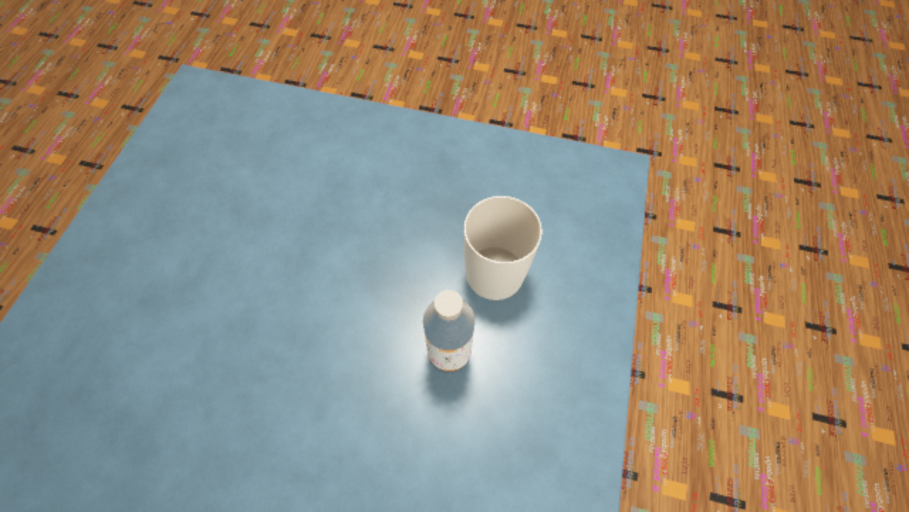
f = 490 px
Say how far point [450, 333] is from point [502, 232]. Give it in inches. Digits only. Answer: 9
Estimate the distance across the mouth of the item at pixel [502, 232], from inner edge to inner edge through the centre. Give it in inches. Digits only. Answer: 4
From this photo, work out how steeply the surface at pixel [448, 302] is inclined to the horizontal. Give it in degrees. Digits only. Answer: 0
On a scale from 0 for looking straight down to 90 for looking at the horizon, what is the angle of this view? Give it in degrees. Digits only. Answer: 27
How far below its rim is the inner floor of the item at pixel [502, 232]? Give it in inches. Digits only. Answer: 5
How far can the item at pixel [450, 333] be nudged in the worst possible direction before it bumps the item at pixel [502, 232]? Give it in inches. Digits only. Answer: 2
